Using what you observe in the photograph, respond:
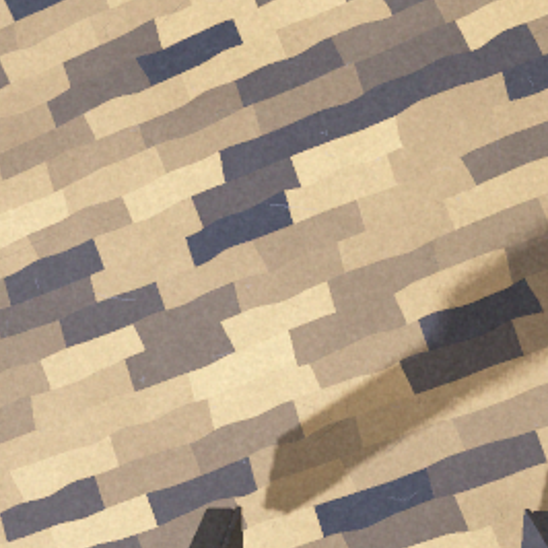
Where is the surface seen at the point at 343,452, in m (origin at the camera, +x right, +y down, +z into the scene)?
(0.019, 0.049, 0.138)

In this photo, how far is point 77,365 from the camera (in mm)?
159

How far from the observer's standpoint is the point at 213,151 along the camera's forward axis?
6.32 inches

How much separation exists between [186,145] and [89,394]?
7.8cm

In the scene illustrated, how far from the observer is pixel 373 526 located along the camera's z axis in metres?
0.133

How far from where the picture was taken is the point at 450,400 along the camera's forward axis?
0.439 ft

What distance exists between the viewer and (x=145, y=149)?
0.166 meters

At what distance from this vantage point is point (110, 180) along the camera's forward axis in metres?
0.166

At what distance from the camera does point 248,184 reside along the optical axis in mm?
157

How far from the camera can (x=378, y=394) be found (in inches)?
5.45

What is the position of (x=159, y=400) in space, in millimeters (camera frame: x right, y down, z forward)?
(-32, 37, 152)

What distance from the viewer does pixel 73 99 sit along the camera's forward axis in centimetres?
17.3

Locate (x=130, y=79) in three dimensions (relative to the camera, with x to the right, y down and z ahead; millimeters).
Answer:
(-42, -57, 170)
